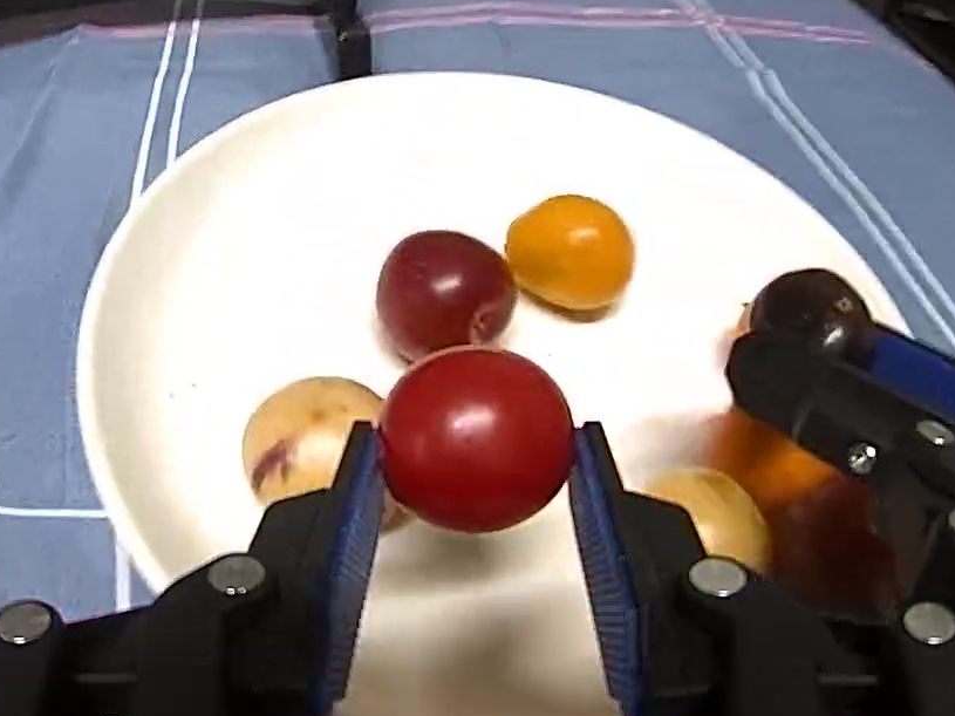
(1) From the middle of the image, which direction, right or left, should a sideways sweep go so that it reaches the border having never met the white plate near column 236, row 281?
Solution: right
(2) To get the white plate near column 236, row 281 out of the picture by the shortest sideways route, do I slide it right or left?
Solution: left
